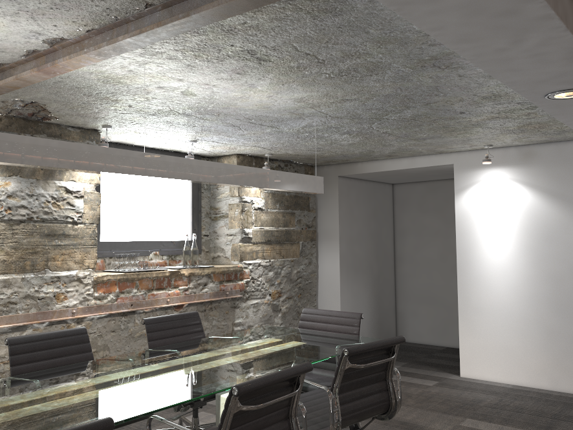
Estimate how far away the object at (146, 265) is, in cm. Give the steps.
Edges: (136, 266), (158, 264)
Physical size ≈ 18.7 cm
Size in the image = √((158 − 136)² + (266 − 264)²) = 22 px
Focal length ≈ 570 px
Distance from the camera = focal length × physical size / size in the image = 570 × 18.7 / 22 = 484.5 cm
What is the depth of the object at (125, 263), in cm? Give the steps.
Edges: (114, 262), (140, 262)
Physical size ≈ 20.4 cm
Size in the image = 140 − 114 = 26 px
Distance from the camera = focal length × physical size / size in the image = 570 × 20.4 / 26 = 447.2 cm
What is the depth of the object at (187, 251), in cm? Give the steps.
Edges: (186, 235), (186, 267)
Physical size ≈ 28.7 cm
Size in the image = 267 − 235 = 32 px
Distance from the camera = focal length × physical size / size in the image = 570 × 28.7 / 32 = 511.2 cm
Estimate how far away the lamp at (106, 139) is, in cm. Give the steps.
Edges: (107, 124), (103, 146)
Physical size ≈ 16.2 cm
Size in the image = √((107 − 103)² + (146 − 124)²) = 22 px
Distance from the camera = focal length × physical size / size in the image = 570 × 16.2 / 22 = 419.7 cm
